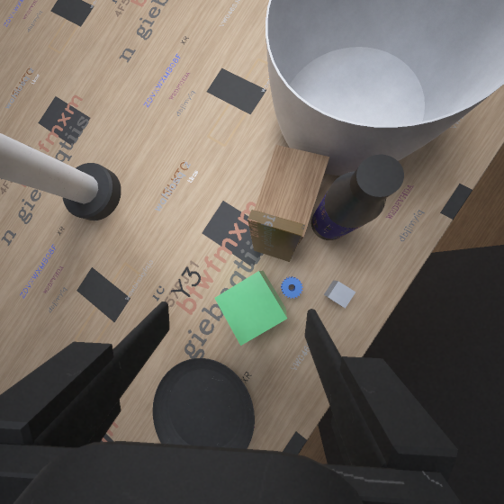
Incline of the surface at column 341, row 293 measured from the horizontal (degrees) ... 0
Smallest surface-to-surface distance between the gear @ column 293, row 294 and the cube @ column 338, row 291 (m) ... 0.03
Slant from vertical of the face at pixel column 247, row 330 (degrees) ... 90
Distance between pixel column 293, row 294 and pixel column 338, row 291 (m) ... 0.05
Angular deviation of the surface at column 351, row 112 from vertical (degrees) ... 90
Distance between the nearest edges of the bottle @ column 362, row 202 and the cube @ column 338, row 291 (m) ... 0.05
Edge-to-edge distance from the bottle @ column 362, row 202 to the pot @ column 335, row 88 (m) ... 0.03
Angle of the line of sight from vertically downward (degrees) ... 9
